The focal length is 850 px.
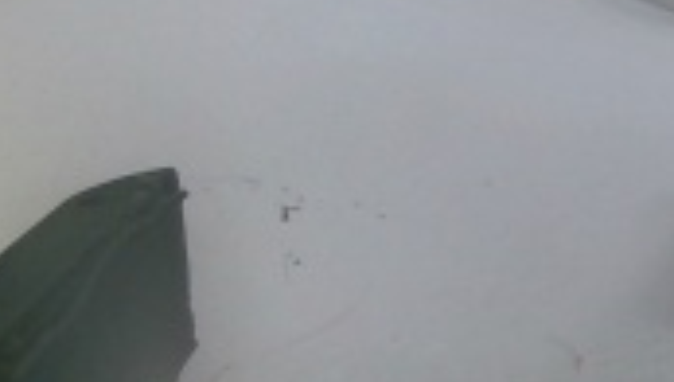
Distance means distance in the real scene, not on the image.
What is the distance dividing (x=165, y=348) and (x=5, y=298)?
0.076ft

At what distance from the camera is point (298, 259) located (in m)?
0.24

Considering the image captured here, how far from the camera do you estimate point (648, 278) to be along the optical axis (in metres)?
0.22

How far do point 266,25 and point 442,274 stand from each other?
188mm

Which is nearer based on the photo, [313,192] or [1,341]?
[1,341]

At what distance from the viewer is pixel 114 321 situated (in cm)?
8.4

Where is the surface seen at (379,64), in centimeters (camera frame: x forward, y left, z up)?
(34.0, -1.8, 5.1)

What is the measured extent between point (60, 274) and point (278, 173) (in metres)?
0.20

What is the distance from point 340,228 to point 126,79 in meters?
0.14

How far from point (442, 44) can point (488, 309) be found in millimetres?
159

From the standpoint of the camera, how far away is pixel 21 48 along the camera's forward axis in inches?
15.18

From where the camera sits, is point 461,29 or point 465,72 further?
point 461,29

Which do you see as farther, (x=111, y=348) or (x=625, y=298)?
(x=625, y=298)

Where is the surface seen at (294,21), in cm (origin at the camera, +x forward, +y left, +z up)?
(38.1, 1.8, 7.6)

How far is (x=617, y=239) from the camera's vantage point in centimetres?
23.4

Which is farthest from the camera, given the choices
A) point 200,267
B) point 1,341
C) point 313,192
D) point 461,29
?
point 461,29

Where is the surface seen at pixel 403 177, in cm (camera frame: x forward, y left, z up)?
(27.2, -2.2, 0.4)

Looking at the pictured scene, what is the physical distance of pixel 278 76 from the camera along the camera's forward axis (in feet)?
1.12

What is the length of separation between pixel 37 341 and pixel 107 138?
9.84 inches

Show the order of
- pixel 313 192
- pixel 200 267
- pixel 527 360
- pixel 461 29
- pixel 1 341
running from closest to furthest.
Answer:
pixel 1 341
pixel 527 360
pixel 200 267
pixel 313 192
pixel 461 29

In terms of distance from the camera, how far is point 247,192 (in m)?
0.28

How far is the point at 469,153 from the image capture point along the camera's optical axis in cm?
27.9

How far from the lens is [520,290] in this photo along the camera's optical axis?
222mm
